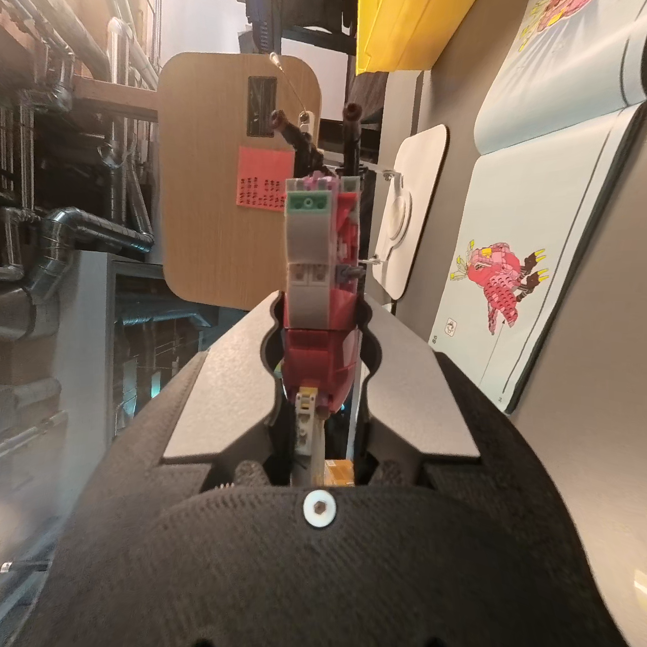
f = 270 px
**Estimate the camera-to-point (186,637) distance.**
approximately 0.037 metres

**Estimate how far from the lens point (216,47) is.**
approximately 4.134 metres

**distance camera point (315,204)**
approximately 0.095 metres

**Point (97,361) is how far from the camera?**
approximately 2.507 metres

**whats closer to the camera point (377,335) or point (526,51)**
point (377,335)

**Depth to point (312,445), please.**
approximately 0.101 metres

